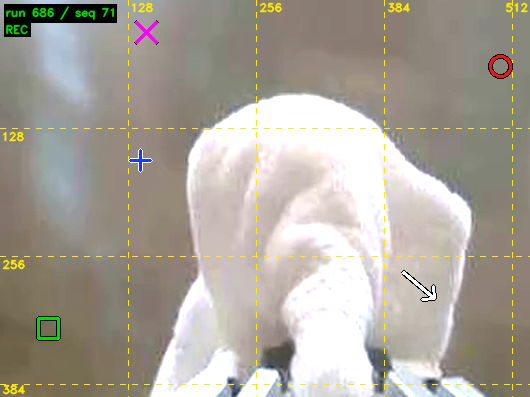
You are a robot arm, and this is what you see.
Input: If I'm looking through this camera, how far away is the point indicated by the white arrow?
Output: ~0.21 m
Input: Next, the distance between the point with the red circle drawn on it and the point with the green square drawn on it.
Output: ~1.34 m
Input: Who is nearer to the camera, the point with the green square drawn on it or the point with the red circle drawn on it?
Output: The point with the red circle drawn on it
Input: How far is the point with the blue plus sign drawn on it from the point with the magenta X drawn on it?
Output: ~0.26 m
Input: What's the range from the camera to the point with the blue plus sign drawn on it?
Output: ~1.38 m
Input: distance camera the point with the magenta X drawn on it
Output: ~1.20 m
